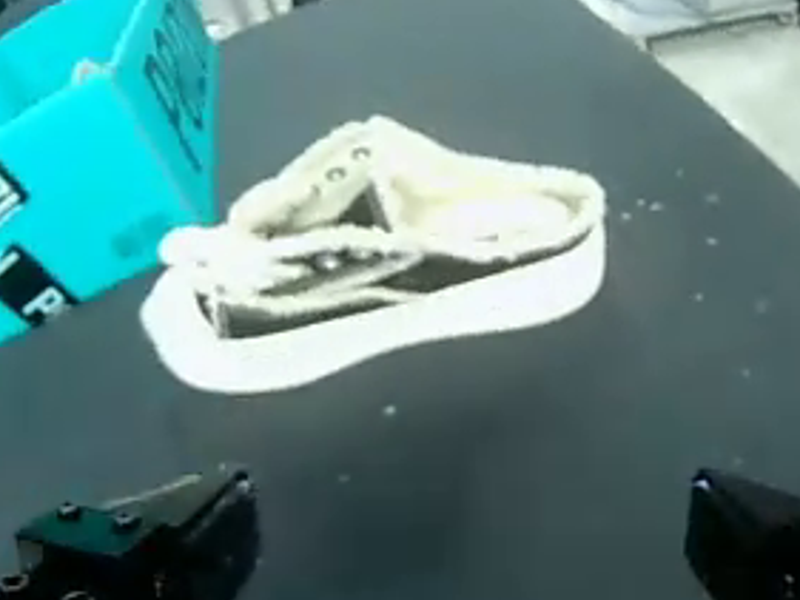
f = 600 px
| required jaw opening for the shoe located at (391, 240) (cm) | 11.8 |
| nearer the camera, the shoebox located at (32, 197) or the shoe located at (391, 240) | shoe |
